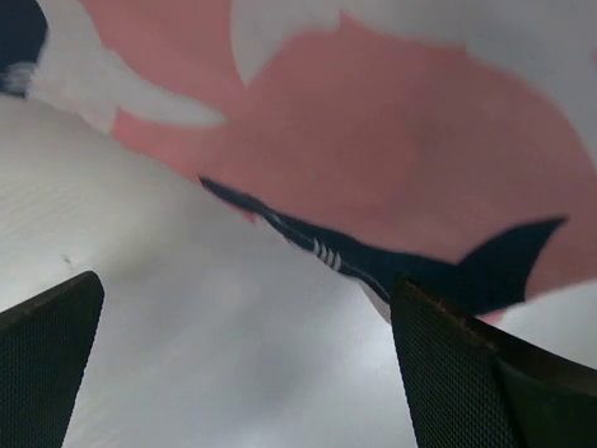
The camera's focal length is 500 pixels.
Relative to pixel (424, 307), pixel (285, 269) is further back by nineteen centimetres.
Relative to pixel (159, 167), pixel (575, 334) is further back by ten centimetres.
The camera sees pixel (381, 321) at a depth of thirty-three centimetres.
Looking through the camera, pixel (209, 195) is about thirty centimetres away.
